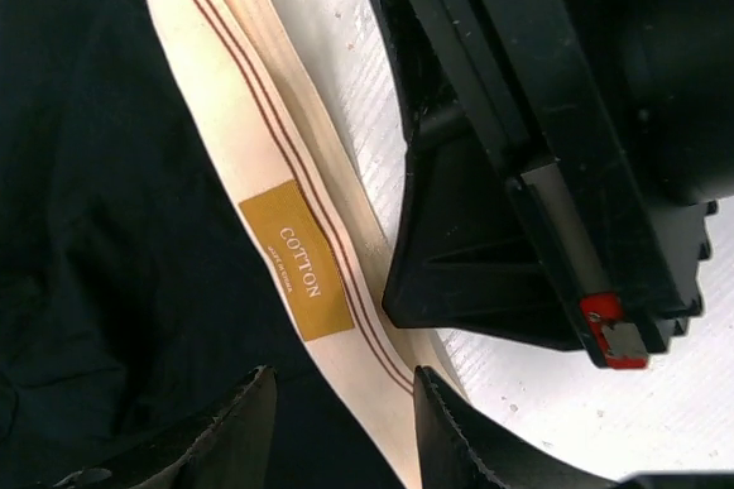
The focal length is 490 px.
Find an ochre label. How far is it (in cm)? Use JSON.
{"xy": [279, 217], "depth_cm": 16.7}
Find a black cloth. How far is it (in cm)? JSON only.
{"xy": [119, 300], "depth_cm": 18.6}
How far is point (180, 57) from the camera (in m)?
0.151
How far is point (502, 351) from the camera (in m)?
0.183
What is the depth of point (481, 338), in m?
0.183
